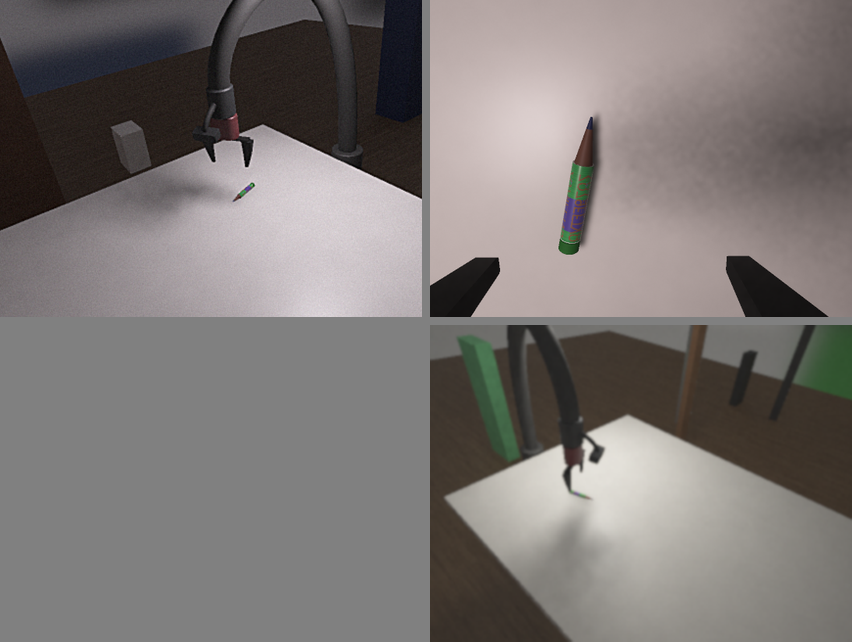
| sensor-to-pixel 627,101 distance | 20.4 cm |
| distance between pixel 691,153 and the marker near 577,194 | 8.0 cm |
| point-to-point distance pixel 521,286–pixel 509,225 | 5.1 cm |
| pixel 521,286 vs pixel 538,101 nearer | pixel 538,101 |
